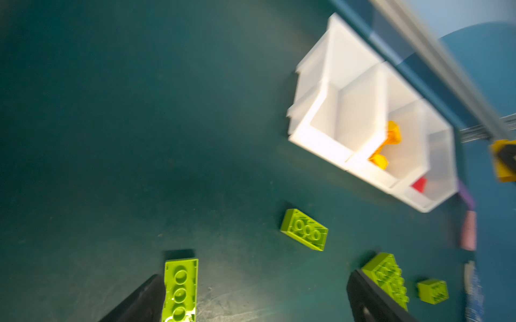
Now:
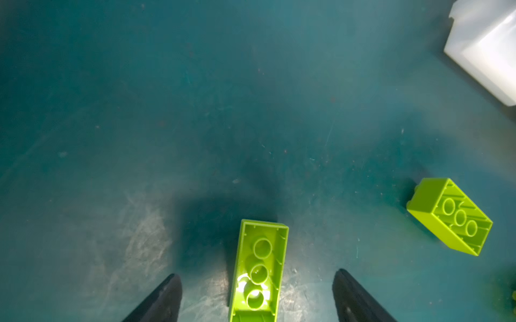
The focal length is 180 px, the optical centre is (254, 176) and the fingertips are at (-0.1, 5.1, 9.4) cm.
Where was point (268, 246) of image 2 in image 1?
[185, 274]
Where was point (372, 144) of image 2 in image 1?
[252, 194]
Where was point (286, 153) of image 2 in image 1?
[195, 210]
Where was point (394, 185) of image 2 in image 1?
[272, 216]
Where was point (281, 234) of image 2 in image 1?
[193, 264]
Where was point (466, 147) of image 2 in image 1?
[312, 186]
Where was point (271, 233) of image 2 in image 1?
[186, 265]
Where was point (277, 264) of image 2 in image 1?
[193, 285]
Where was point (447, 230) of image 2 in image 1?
[300, 239]
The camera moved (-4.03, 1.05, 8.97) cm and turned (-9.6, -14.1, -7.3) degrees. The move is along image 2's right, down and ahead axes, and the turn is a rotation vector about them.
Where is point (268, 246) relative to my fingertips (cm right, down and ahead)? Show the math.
Same point in image 1: (185, 274)
Lens distortion: small
With the camera's turn undone = (185, 274) rotated by (9.6, 14.1, 7.3) degrees = (227, 228)
Disparity in x = 227 − 268 = -41 px
Pixels from centre = 227 − 254 = -27 px
Depth = (focal length × move right − pixels from centre × move ahead) / disparity = (180 × (-4.03) − (-27) × 8.97) / (-41) = (-725.4 − (-242.19)) / (-41) = -483.21 / (-41) = 11.8 cm
Right of the camera ≈ 0.9 cm
Down from the camera ≈ 4.2 cm
Offset = (right, down, depth) − fingertips = (0.9, 4.2, 11.8) − (-0.1, 5.1, 9.4) = (1.0, -0.9, 2.4) cm
Between the fingers? no
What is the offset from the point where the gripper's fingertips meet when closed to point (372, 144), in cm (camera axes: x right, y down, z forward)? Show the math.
Same point in image 1: (252, 194)
Lens distortion: small
With the camera's turn undone = (252, 194) rotated by (9.6, 14.1, 7.3) degrees = (297, 166)
Disparity in x = 297 − 372 = -75 px
Pixels from centre = 297 − 254 = 43 px
Depth = (focal length × move right − pixels from centre × move ahead) / disparity = (180 × (-4.03) − 43 × 8.97) / (-75) = (-725.4 − 385.71) / (-75) = -1111.11 / (-75) = 14.8 cm
Right of the camera = (x − centre x) × depth / focal length = (372 − 254) × 14.8 / 180 = 9.7 cm
Down from the camera = (y − centre y) × depth / focal length = (144 − 176) × 14.8 / 180 = -2.6 cm
Offset = (right, down, depth) − fingertips = (9.7, -2.6, 14.8) − (-0.1, 5.1, 9.4) = (9.8, -7.7, 5.4) cm
Between the fingers? no
